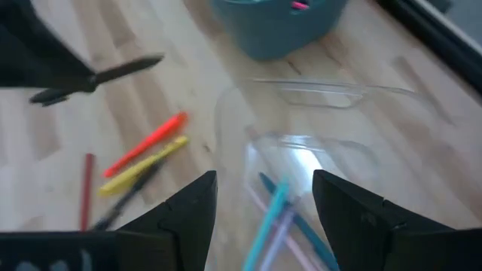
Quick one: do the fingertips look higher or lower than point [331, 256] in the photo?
In the photo, the fingertips appear higher than point [331, 256].
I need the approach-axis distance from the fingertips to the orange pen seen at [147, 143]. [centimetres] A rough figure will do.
Still 20 centimetres.
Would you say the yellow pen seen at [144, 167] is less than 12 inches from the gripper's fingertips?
yes
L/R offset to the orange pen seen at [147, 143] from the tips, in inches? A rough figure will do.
5 inches to the left, roughly.
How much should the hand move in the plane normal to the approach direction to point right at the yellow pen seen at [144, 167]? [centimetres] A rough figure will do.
Go 14 centimetres to the left and 9 centimetres down.
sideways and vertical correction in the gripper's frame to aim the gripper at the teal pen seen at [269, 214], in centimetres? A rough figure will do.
The alignment correction needed for the teal pen seen at [269, 214] in the gripper frame is 2 centimetres to the right and 11 centimetres down.
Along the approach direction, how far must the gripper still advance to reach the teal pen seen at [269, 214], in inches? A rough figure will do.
4 inches along the approach axis.
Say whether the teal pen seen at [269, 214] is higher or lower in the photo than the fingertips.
In the photo, the teal pen seen at [269, 214] appears lower than the fingertips.
